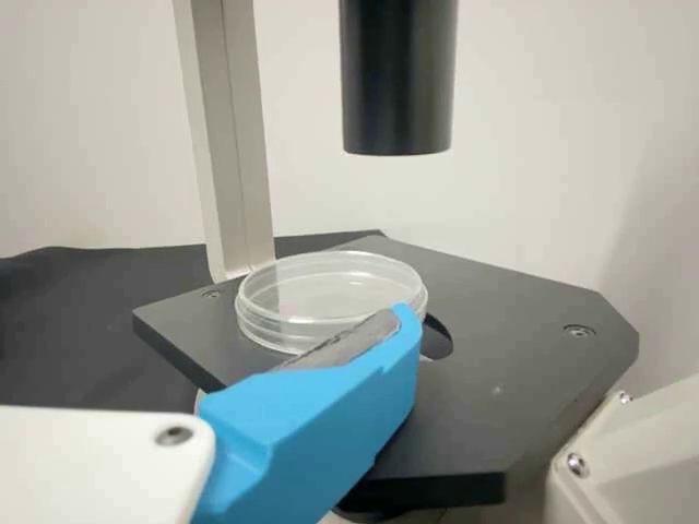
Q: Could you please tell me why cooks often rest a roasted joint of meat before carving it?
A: Resting the meat helps it keep more of its juices when it is carved.
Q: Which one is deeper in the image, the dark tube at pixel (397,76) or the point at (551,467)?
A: the dark tube at pixel (397,76)
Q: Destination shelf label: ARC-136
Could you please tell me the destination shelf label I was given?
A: The destination shelf label is ARC-136.
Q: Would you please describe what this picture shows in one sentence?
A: A blue gripper finger with a grey pad reaches towards a clear, round, shallow dish on a dark flat stage, with a black cylinder hanging above and a pale wall behind.
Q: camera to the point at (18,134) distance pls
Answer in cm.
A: approx. 83.1 cm
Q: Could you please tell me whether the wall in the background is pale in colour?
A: Yes, the wall in the background is pale.
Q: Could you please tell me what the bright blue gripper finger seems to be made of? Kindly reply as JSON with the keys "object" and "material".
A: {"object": "blue gripper finger", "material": "plastic"}
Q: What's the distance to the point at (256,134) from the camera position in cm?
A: approx. 29.8 cm
